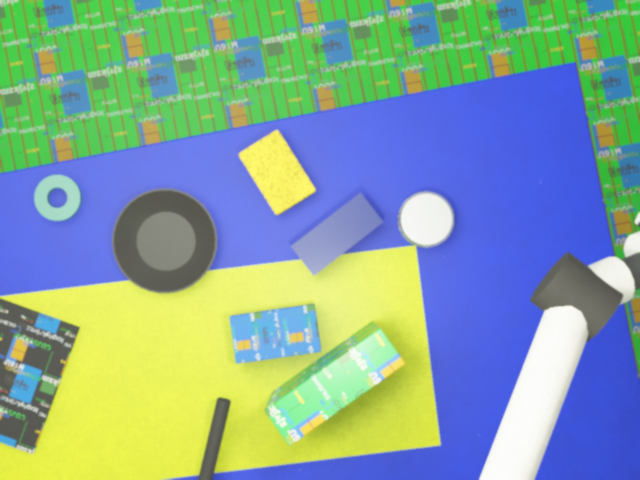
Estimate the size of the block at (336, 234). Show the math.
Actual span ≈ 13.3 cm
Opposite edges: (302, 261), (371, 207)
Span in the image = √((371 − 302)² + (261 − 207)²) = 88 px
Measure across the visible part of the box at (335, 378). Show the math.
Actual span ≈ 18.8 cm
Opposite edges: (273, 423), (389, 341)
Span in the image = √((389 − 273)² + (423 − 341)²) = 142 px
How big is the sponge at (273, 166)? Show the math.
Actual span ≈ 11.0 cm
Opposite edges: (258, 142), (296, 203)
Span in the image = √((296 − 258)² + (203 − 142)²) = 72 px
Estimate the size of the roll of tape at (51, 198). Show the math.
Actual span ≈ 7.2 cm
Opposite edges: (34, 198), (81, 198)
Span in the image = 81 − 34 = 47 px
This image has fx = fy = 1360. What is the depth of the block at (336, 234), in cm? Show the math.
Depth = focal length × actual span / span in the image = 1360 × 13.3 / 88 = 205.5 cm
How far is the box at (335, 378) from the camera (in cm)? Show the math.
Depth = focal length × actual span / span in the image = 1360 × 18.8 / 142 = 180.1 cm
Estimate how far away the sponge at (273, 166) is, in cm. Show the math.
Depth = focal length × actual span / span in the image = 1360 × 11.0 / 72 = 207.8 cm
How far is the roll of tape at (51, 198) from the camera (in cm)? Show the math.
Depth = focal length × actual span / span in the image = 1360 × 7.2 / 47 = 208.3 cm
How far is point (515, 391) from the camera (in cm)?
170.6
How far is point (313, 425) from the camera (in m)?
1.804
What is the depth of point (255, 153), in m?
2.076
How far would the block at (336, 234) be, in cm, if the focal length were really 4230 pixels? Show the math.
Depth = focal length × actual span / span in the image = 4230 × 13.3 / 88 = 639.3 cm
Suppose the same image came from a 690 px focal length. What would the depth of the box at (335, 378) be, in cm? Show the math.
Depth = focal length × actual span / span in the image = 690 × 18.8 / 142 = 91.4 cm
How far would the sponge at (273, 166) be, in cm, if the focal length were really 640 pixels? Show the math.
Depth = focal length × actual span / span in the image = 640 × 11.0 / 72 = 97.8 cm
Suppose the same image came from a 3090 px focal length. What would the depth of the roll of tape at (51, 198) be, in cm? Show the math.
Depth = focal length × actual span / span in the image = 3090 × 7.2 / 47 = 473.4 cm
